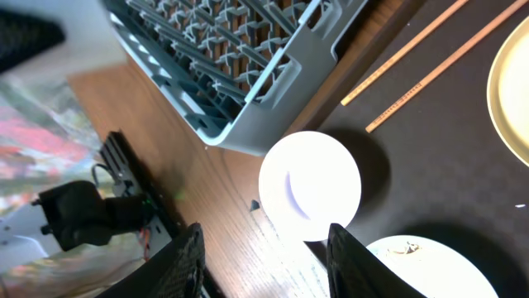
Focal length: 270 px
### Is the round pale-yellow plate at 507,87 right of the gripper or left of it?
right

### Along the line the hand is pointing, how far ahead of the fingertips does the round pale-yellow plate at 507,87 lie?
7.0 inches

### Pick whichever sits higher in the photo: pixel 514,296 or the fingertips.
the fingertips

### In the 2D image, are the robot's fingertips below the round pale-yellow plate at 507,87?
yes

